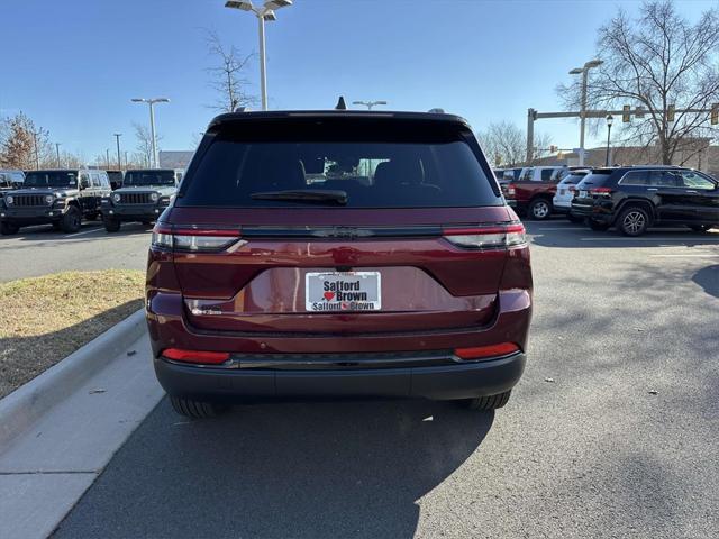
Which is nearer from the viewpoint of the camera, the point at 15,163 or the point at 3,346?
the point at 3,346

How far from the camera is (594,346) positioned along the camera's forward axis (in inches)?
199

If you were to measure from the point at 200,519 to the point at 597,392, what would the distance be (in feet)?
9.72

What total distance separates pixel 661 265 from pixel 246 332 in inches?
356

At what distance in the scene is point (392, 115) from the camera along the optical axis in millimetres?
2801

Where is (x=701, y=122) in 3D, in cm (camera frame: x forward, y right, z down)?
(2691, 1741, -746)

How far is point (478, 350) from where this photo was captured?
8.60 feet

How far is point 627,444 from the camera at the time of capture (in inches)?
127

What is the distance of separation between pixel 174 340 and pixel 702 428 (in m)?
3.27

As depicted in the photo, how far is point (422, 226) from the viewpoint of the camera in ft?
8.21

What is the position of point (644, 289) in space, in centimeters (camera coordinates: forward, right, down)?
(750, 404, 28)

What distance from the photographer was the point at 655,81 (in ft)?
89.7

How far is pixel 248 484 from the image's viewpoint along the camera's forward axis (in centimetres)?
282

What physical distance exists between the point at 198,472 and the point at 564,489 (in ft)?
6.49

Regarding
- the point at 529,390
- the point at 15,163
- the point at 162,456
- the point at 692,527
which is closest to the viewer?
the point at 692,527

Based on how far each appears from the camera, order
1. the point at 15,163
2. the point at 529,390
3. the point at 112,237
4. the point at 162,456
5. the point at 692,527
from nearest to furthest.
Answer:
1. the point at 692,527
2. the point at 162,456
3. the point at 529,390
4. the point at 112,237
5. the point at 15,163

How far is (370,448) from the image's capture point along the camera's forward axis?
3.19m

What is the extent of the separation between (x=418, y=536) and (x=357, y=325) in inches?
39.2

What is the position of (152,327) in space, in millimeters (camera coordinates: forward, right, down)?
(2633, -1032, 288)

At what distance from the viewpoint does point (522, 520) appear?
8.24ft

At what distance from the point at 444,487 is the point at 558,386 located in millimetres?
1730

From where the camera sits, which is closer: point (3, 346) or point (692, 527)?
point (692, 527)
